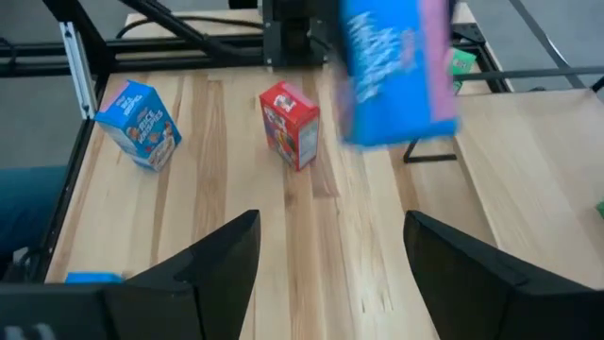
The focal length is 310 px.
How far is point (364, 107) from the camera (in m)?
0.140
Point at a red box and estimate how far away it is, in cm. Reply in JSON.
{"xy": [290, 112], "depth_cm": 39.1}
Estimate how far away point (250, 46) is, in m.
0.625
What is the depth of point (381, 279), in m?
0.411
